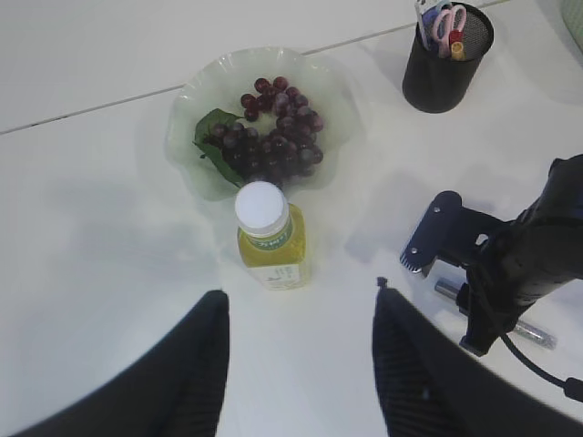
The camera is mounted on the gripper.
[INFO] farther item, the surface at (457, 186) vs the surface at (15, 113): surface at (15, 113)
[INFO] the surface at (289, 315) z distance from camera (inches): 19.7
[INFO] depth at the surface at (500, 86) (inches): 23.0
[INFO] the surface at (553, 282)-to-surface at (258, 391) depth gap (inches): 6.5
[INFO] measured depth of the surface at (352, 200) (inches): 21.4
